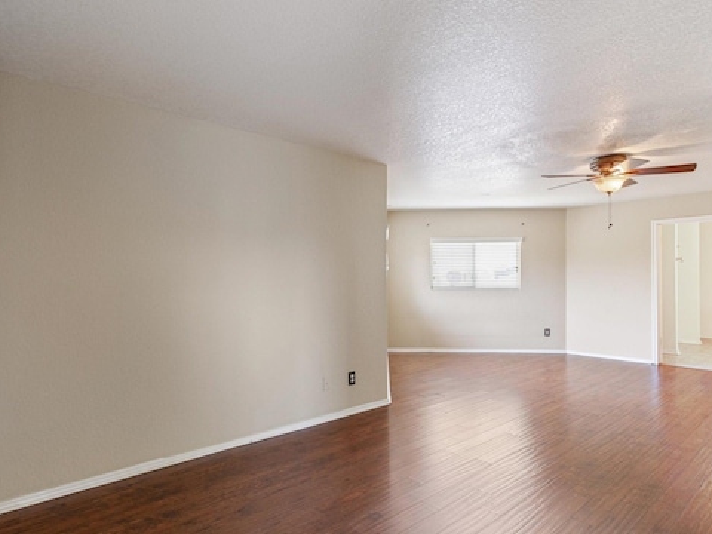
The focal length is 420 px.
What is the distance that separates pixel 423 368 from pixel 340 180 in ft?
10.6

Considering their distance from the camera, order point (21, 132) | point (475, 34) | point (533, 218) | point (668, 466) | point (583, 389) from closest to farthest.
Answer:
point (475, 34) < point (21, 132) < point (668, 466) < point (583, 389) < point (533, 218)

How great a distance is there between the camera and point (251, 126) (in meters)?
3.19

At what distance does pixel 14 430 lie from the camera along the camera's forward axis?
232 centimetres

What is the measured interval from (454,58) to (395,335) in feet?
18.6

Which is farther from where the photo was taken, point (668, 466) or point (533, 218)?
point (533, 218)

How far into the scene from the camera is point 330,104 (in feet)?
9.06

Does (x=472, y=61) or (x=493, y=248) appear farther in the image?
(x=493, y=248)

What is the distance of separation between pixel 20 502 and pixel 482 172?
4.57 metres

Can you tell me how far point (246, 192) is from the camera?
331 centimetres

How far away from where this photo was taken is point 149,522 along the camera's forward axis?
2242mm

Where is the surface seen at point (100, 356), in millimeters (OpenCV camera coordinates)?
(-1587, 557, 2604)

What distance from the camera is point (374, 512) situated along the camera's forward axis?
92.5 inches

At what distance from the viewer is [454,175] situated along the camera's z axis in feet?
15.4

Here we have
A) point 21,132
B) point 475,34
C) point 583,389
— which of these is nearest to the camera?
point 475,34

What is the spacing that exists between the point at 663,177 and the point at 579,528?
421 centimetres

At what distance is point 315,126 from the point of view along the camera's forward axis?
319 cm

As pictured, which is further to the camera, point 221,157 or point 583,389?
point 583,389

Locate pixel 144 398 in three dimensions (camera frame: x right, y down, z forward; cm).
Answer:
(-139, 87, 277)

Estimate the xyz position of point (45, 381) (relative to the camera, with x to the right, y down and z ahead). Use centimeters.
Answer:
(-179, 66, 242)

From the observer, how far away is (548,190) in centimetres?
559

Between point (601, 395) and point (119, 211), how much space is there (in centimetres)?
492

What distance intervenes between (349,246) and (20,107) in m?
2.57
